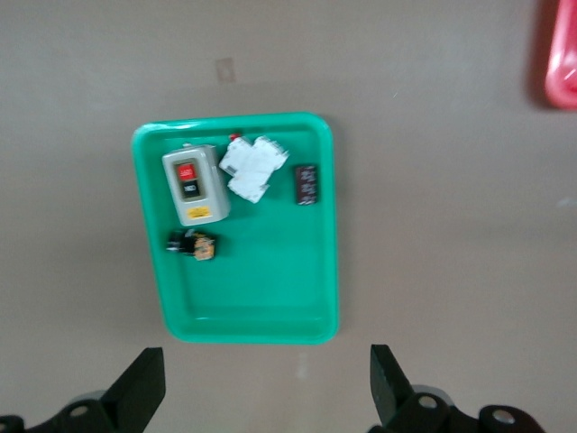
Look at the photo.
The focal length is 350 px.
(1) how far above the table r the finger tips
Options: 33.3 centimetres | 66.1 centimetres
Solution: 33.3 centimetres
